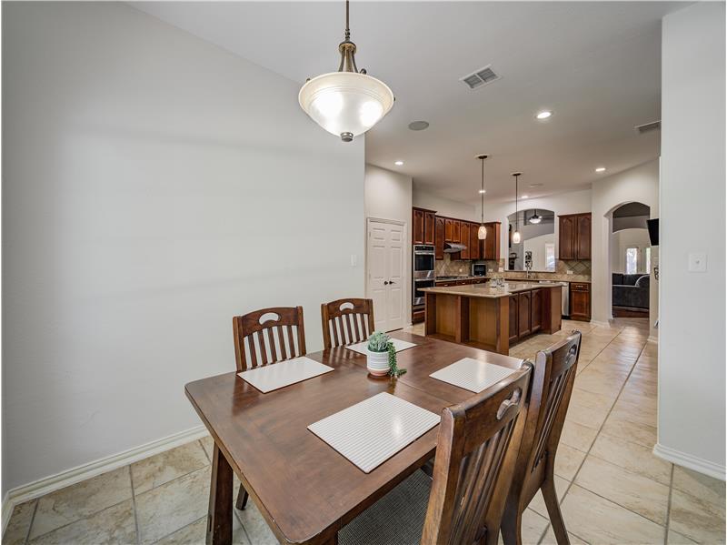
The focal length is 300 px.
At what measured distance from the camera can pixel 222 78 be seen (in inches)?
91.0

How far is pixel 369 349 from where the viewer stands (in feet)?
4.57

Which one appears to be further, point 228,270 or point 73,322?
point 228,270

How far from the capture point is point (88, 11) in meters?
1.80

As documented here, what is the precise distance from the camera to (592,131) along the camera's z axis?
374 centimetres

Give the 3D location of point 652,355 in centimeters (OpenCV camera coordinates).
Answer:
(385, 110, 404)

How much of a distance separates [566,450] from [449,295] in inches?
102

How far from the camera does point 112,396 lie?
1876mm

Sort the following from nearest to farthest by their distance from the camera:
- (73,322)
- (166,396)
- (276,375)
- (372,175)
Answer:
(276,375)
(73,322)
(166,396)
(372,175)

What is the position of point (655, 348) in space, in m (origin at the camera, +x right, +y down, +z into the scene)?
(4.18, 1.08, 4.35)

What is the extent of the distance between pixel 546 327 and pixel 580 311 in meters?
1.66

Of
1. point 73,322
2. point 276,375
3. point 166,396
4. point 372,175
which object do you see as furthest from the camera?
point 372,175

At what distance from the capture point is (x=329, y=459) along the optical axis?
847mm

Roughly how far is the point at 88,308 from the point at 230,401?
1.29 m

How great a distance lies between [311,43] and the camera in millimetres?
2238

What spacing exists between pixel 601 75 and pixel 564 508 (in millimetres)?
3285

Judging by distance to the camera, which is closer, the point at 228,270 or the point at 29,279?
the point at 29,279

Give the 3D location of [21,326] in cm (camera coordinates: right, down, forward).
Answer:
(-182, 28, 162)

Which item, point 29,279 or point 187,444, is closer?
point 29,279

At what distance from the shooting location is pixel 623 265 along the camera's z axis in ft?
30.8

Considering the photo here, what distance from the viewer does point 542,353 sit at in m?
0.90

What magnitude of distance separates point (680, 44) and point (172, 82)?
10.8 feet

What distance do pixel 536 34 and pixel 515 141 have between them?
2.03 m
